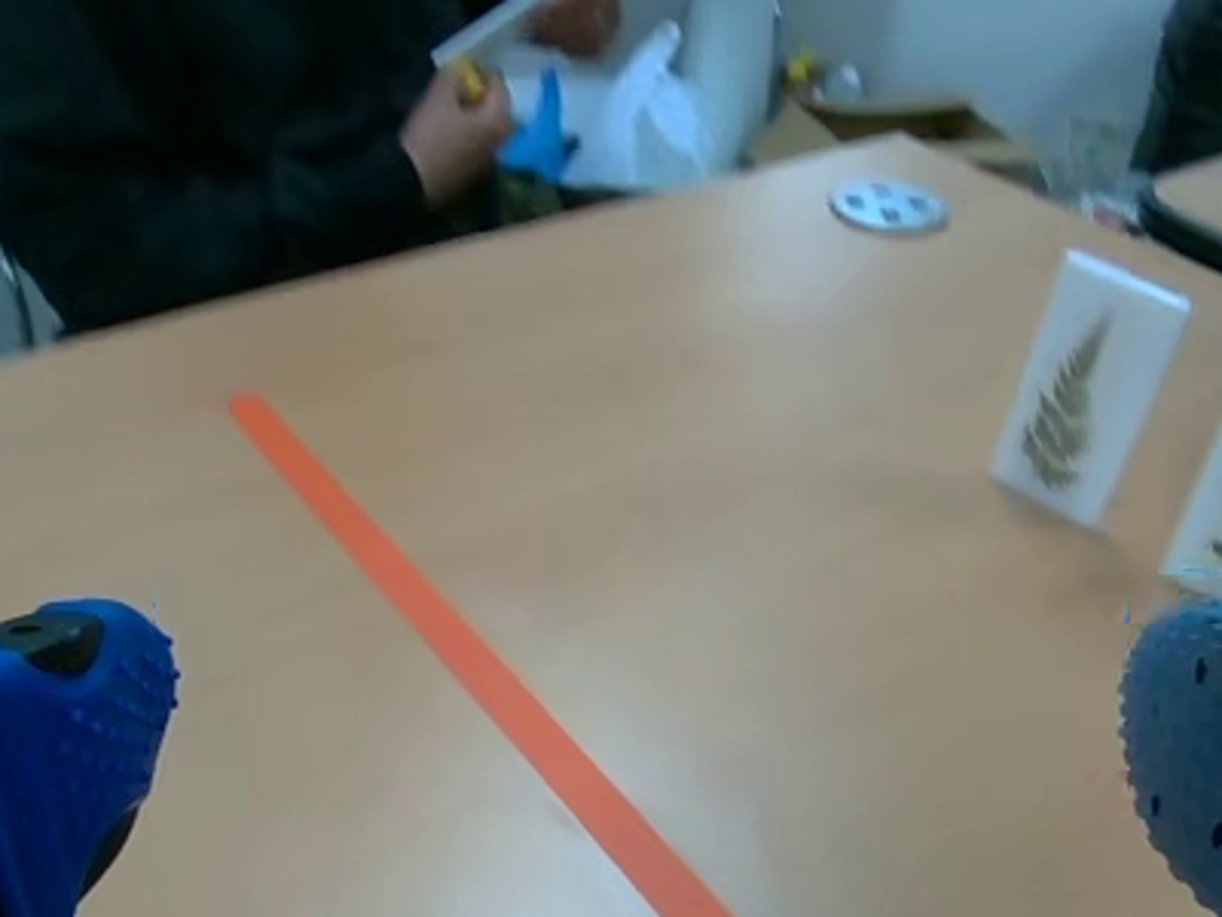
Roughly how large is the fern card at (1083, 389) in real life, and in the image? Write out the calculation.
Actual span ≈ 11.2 cm
Opposite edges: (1036, 500), (1133, 276)
Apparent span = √((1133 - 1036)² + (500 - 276)²) = 244 px
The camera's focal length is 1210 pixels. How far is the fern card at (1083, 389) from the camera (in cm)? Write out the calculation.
Depth = focal length · actual span / apparent span = 1210 · 11.2 / 244 = 55.5 cm
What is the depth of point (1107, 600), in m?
0.513
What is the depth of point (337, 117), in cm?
91.9
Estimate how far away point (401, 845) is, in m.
0.405
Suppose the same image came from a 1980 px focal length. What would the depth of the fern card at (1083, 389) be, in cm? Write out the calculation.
Depth = focal length · actual span / apparent span = 1980 · 11.2 / 244 = 90.9 cm
